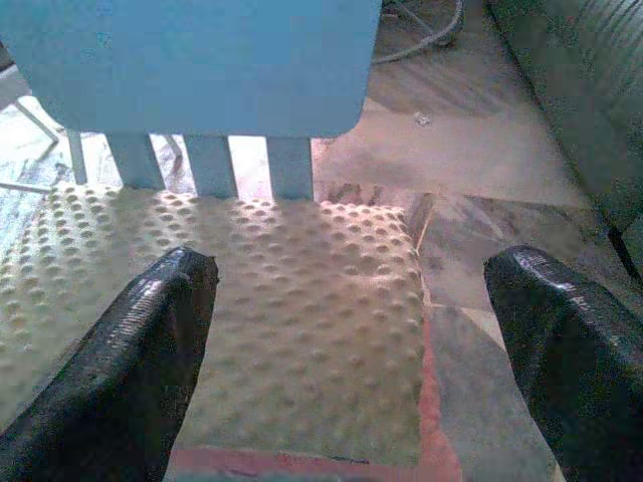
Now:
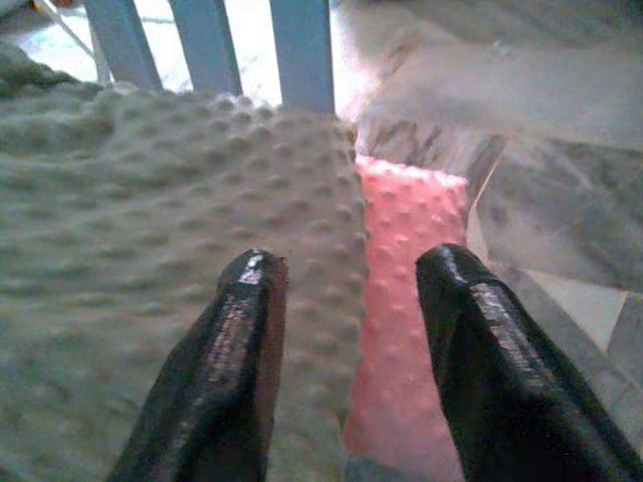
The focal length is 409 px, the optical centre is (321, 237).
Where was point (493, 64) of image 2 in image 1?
[417, 132]
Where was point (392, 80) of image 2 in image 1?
[334, 147]
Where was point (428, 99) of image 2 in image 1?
[367, 164]
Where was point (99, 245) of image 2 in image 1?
hidden
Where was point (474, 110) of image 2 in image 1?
[406, 173]
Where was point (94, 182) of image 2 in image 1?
hidden
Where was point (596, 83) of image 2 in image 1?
[496, 147]
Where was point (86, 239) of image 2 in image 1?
hidden
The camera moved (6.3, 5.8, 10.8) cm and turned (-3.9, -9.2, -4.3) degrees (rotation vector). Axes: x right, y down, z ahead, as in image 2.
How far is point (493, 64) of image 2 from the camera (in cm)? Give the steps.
Match in image 1: (417, 132)
Lens distortion: small
With the camera's turn undone = (417, 132) rotated by (3.9, 9.2, 4.3) degrees = (502, 106)
Shift in y = 106 - 64 = 42 px
Pixels from centre = 106 - 237 = -131 px
Depth = (focal length * move down - pixels from centre * move ahead) / shift = (409 * 5.8 - (-131) * 10.8) / 42 = (2372.2 - (-1414.8)) / 42 = 3787 / 42 = 90.2 cm
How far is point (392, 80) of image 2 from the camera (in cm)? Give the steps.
Match in image 1: (334, 147)
Lens distortion: small
With the camera's turn undone = (334, 147) rotated by (3.9, 9.2, 4.3) degrees = (410, 119)
Shift in y = 119 - 80 = 39 px
Pixels from centre = 119 - 237 = -118 px
Depth = (focal length * move down - pixels from centre * move ahead) / shift = (409 * 5.8 - (-118) * 10.8) / 39 = (2372.2 - (-1274.4)) / 39 = 3646.6 / 39 = 93.5 cm
